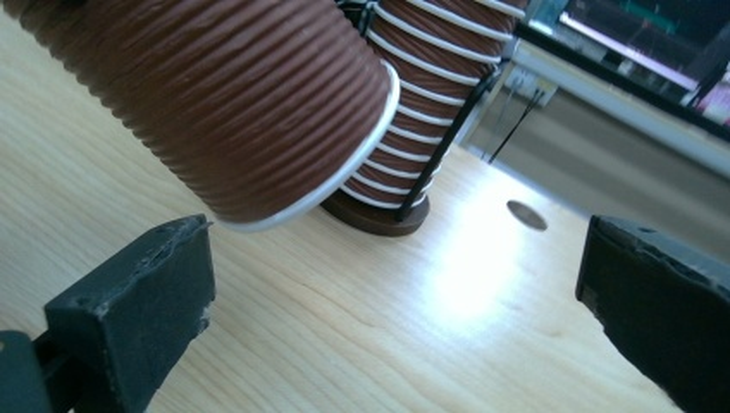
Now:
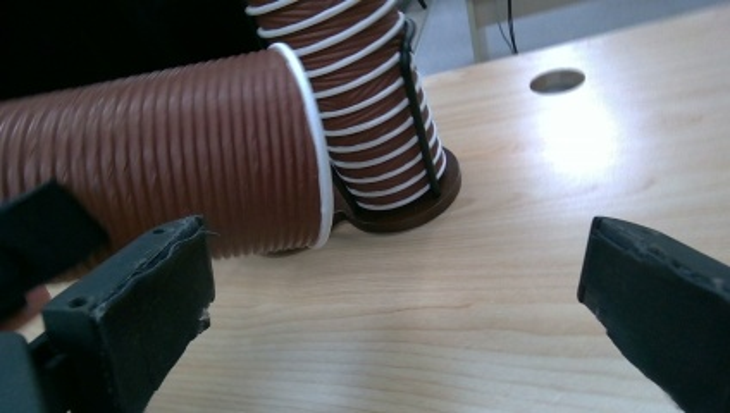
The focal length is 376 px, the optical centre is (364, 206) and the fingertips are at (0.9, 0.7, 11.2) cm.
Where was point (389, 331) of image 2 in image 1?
[284, 297]
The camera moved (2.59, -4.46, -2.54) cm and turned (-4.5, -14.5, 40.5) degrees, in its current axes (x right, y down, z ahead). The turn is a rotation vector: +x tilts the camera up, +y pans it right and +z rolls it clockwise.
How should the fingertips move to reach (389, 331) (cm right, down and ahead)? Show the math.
In image 1: (284, 297)
Lens distortion: small
Without the rotation = (284, 297) rotated by (4.5, 14.5, -40.5) degrees = (440, 266)
Shift in y = 266 - 331 = -65 px
Pixels from centre = 266 - 206 = 60 px
Depth = (focal length · move down - pixels from centre · move ahead) / shift = (376 · (-4.46) - 60 · (-2.54)) / (-65) = (-1676.96 - (-152.4)) / (-65) = -1524.56 / (-65) = 23.5 cm
Right of the camera = (x - centre x) · depth / focal length = (389 - 364) · 23.5 / 376 = 1.6 cm
Down from the camera = (y - centre y) · depth / focal length = (331 - 206) · 23.5 / 376 = 7.8 cm
From the fingertips = (right, down, depth) - fingertips = (1.6, 7.8, 23.5) - (0.9, 0.7, 11.2) = (0.7, 7.1, 12.3) cm
Between the fingers? no
